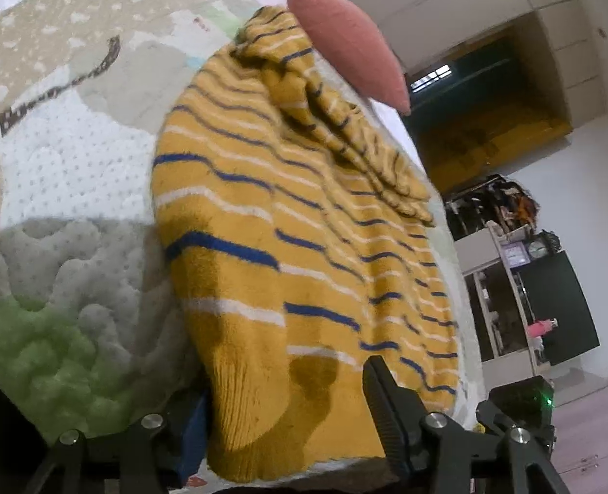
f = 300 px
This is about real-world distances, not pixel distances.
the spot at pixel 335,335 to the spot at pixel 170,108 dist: 6.0 inches
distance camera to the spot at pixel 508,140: 91.4 inches
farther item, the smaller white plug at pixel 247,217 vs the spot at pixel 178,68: not in the image
